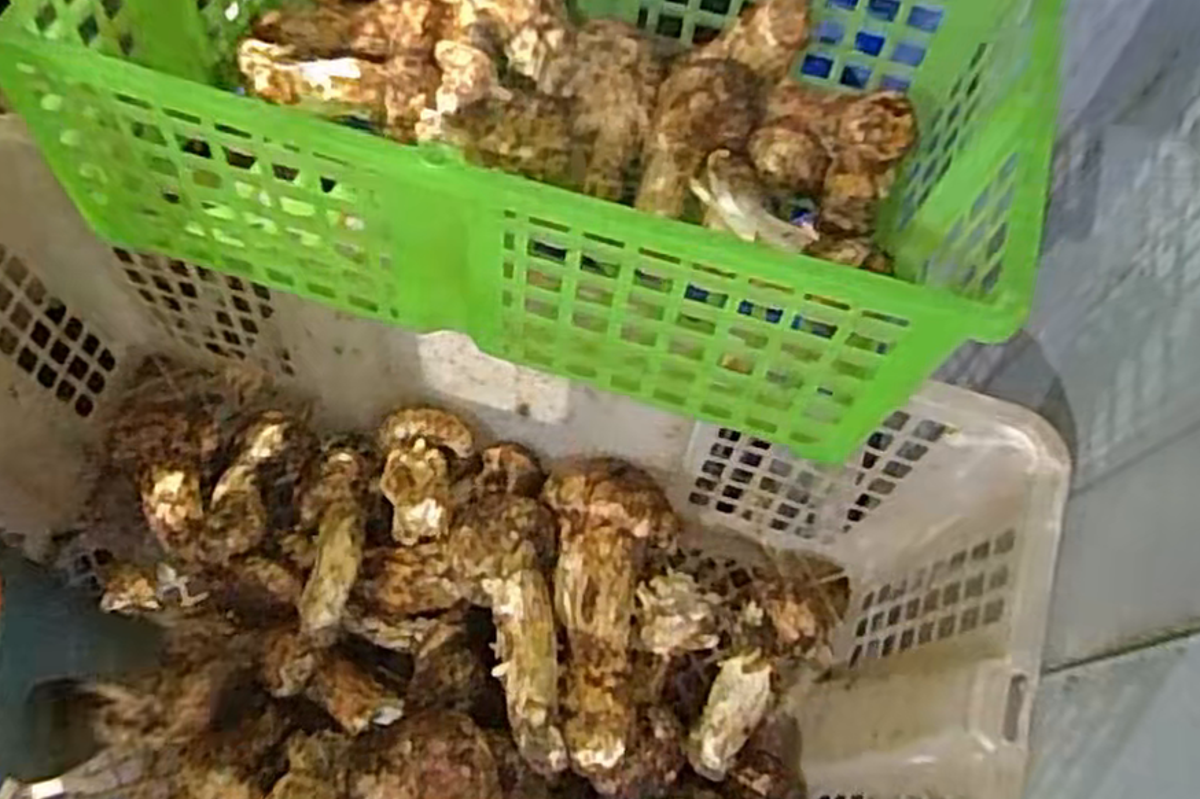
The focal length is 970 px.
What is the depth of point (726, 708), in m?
0.458
